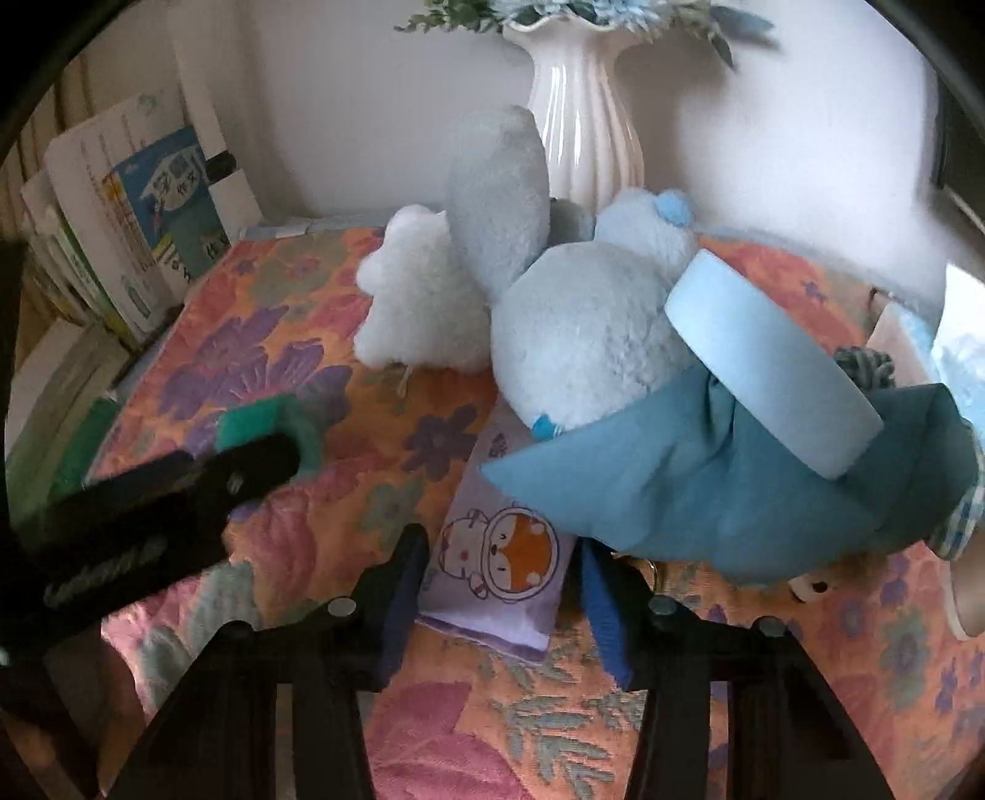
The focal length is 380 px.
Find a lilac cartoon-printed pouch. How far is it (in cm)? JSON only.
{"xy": [494, 576], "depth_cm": 10.0}
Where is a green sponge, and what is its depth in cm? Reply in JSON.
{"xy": [275, 415], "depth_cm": 13.3}
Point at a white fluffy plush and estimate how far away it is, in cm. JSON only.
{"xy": [429, 317], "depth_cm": 15.6}
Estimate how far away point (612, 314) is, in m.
0.081
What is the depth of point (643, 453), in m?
0.079
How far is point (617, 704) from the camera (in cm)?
9.1
